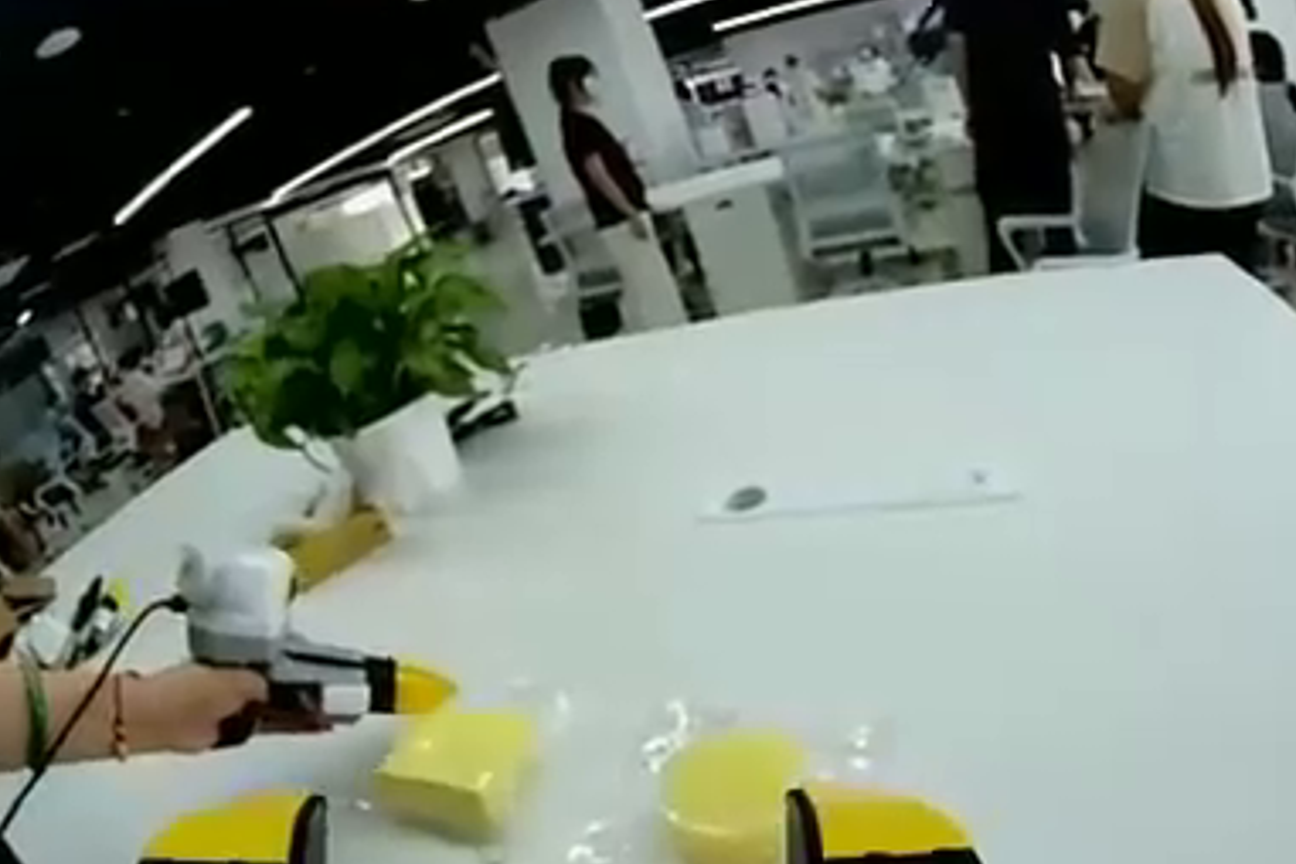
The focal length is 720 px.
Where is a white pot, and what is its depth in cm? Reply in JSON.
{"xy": [403, 460], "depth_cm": 87.1}
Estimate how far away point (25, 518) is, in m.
4.511
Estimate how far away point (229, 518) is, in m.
1.192
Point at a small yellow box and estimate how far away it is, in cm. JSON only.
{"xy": [457, 770], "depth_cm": 40.7}
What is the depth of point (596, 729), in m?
0.457
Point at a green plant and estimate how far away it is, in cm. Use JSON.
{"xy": [372, 341], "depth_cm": 80.6}
